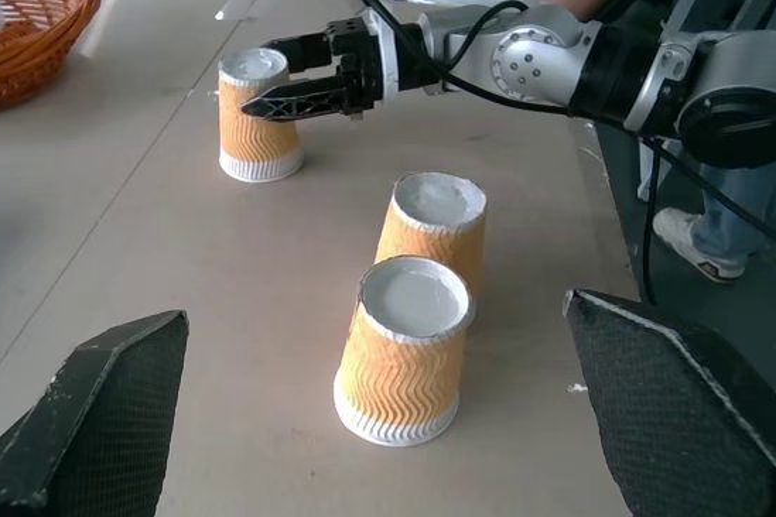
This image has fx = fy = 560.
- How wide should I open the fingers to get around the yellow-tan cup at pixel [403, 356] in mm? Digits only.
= 58
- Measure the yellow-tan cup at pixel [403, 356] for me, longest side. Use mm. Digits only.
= 100
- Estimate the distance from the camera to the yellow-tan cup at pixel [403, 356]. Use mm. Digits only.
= 258
